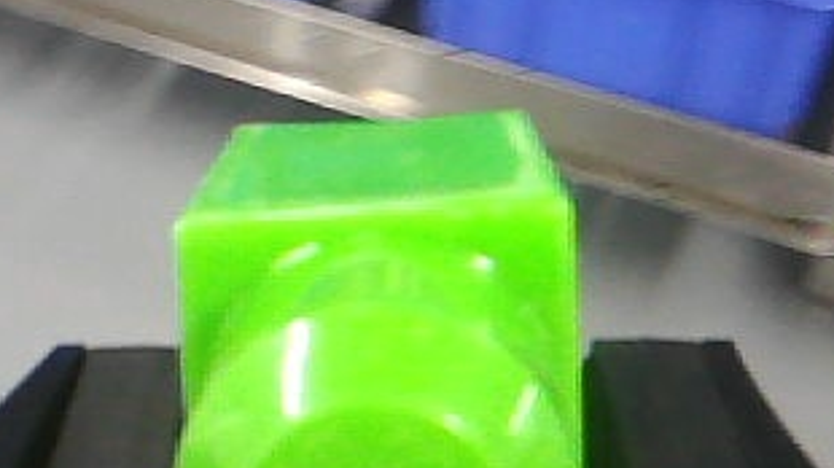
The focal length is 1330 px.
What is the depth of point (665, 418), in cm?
10.3
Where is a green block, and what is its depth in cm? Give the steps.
Position in the image: (383, 329)
Edge pixels: (178, 435), (582, 435)
Apparent span = 582 − 178 = 404 px
Real span ≈ 2.9 cm
Distance from the camera = focal length × real span ÷ apparent span = 1330 × 2.9 ÷ 404 = 9.5 cm
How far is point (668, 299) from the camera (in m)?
1.430
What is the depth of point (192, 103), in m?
1.635
